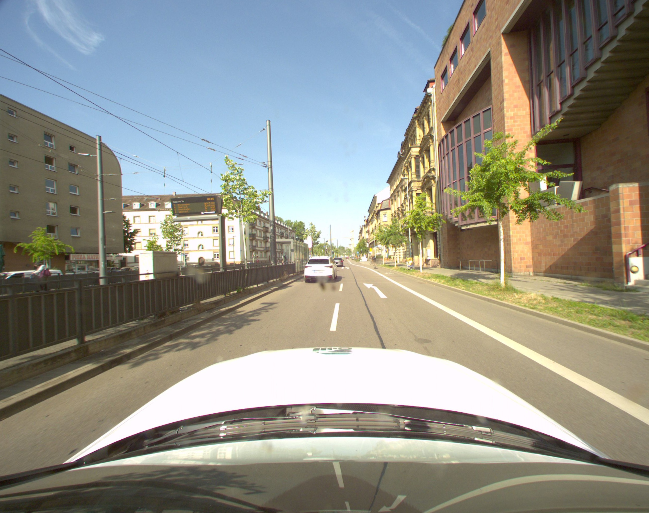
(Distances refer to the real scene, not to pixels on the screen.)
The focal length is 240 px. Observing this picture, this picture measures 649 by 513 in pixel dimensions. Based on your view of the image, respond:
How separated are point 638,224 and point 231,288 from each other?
43.7 feet

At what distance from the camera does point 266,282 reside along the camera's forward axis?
1245 cm

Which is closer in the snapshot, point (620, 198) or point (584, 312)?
point (584, 312)

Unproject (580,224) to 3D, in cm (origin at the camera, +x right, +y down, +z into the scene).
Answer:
(1042, -123, 1008)

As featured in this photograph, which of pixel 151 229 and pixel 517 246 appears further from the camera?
pixel 151 229

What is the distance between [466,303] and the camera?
7719 mm

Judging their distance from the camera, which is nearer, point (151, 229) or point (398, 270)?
point (398, 270)

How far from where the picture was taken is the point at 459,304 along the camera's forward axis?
746 centimetres

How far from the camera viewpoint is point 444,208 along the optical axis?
59.0 ft

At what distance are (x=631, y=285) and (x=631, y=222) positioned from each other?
6.44ft

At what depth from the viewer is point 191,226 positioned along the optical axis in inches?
2351

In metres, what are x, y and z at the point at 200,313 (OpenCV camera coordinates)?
(-3.31, 1.49, 6.26)

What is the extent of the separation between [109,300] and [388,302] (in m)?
6.87

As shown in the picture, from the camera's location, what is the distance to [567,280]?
32.7 ft

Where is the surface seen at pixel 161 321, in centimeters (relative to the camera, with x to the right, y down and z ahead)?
(-348, 137, 505)

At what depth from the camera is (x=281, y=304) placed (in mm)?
7850

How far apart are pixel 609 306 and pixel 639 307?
474 millimetres

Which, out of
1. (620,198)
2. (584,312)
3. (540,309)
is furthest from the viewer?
(620,198)

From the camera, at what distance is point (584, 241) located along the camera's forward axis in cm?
994

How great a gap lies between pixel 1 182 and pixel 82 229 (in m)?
8.44

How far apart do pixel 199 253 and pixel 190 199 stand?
58365 mm

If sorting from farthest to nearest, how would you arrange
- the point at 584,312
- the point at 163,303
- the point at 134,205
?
the point at 134,205, the point at 584,312, the point at 163,303

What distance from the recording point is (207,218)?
8.14 meters
